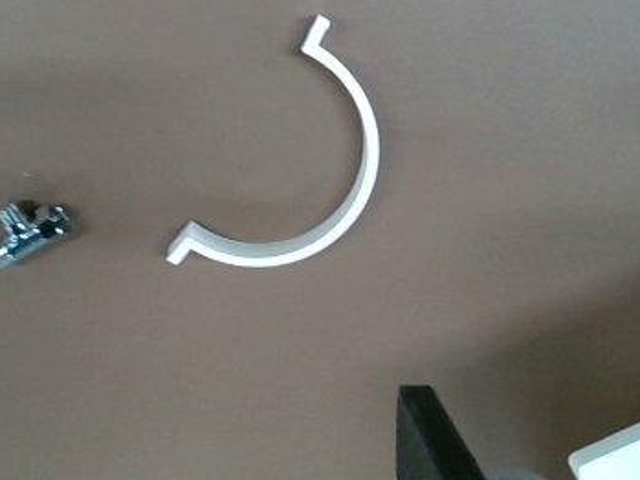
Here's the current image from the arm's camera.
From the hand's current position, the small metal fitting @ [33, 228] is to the left.
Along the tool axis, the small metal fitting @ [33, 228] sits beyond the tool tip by 0.321 m.
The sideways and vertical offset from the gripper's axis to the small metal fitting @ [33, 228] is 0.129 m to the left and 0.029 m down.
